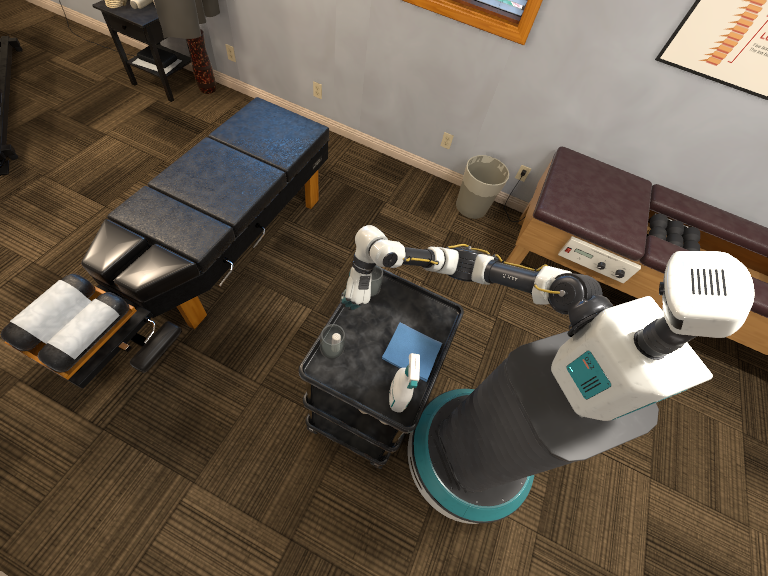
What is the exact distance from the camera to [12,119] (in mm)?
2721

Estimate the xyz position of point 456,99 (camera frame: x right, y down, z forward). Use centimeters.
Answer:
(45.8, -119.1, 249.4)

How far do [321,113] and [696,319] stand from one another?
9.685 ft

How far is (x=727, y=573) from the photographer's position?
1.806 m

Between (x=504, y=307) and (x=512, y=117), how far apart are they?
3.833 ft

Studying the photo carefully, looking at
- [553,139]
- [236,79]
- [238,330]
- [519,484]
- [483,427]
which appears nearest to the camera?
[483,427]

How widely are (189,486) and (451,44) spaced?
263.0 centimetres

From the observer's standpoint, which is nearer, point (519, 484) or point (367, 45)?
point (519, 484)

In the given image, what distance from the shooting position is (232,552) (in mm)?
1606

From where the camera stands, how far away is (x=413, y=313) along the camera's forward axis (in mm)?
1395

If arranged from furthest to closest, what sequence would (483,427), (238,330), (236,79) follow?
(236,79)
(238,330)
(483,427)

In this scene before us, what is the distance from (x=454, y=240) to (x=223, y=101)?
7.035 feet

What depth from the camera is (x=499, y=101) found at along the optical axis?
7.833ft

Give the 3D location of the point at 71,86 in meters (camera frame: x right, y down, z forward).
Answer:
(-2.361, -1.522, 2.982)

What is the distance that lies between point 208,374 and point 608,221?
218.2cm

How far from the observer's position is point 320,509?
1.728 m

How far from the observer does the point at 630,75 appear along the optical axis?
2008 millimetres

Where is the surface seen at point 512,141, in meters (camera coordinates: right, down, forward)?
(0.827, -0.942, 2.540)

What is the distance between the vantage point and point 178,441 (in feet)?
5.893

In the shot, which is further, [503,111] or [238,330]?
[503,111]

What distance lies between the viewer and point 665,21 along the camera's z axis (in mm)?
1800

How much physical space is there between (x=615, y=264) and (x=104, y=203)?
2.986 m
